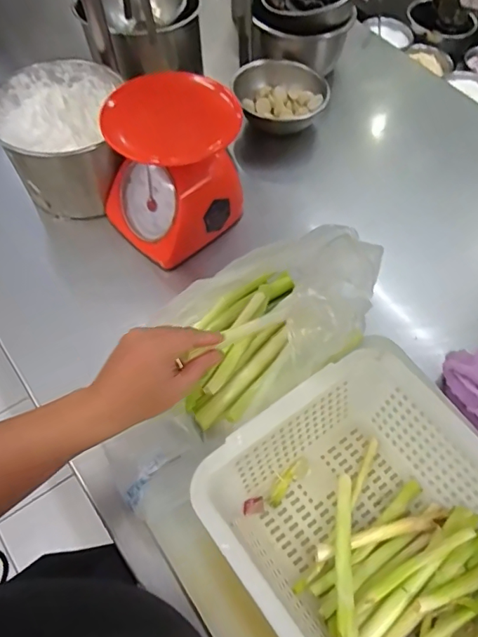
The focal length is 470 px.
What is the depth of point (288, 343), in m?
0.441
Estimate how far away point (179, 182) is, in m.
0.545
